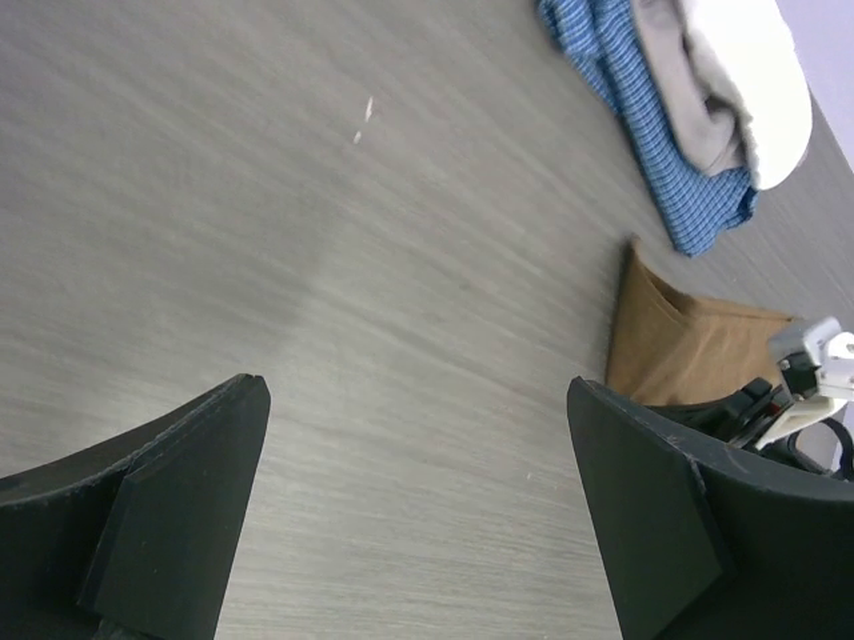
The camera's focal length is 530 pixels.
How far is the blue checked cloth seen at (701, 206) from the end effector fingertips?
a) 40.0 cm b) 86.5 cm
a
